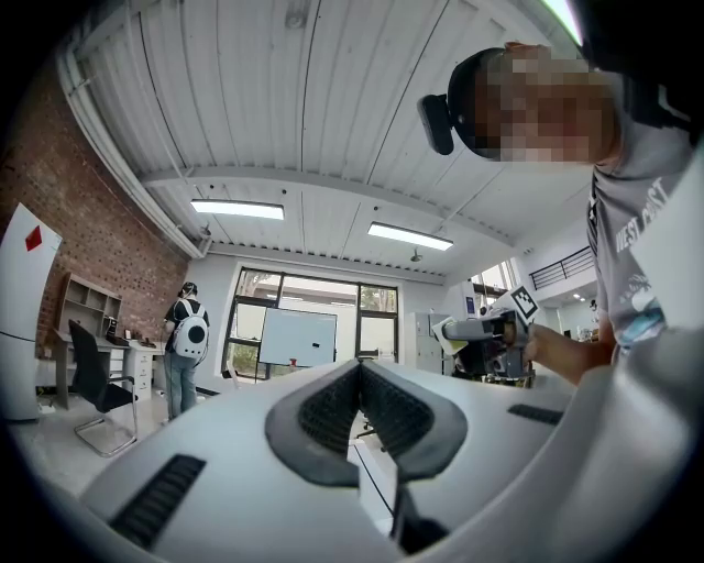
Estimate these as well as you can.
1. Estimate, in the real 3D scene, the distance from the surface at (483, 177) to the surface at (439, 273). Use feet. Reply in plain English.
Straight line: 9.2 feet.
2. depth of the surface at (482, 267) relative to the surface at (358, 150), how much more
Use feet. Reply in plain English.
Depth difference is 5.7 feet.
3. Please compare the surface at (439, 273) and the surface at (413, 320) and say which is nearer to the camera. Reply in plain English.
It's the surface at (413, 320).
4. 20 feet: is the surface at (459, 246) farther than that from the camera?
No
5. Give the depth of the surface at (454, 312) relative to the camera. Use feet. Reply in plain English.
Approximately 12.7 feet.
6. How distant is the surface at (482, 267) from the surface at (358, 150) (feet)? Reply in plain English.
Close to 11.2 feet.
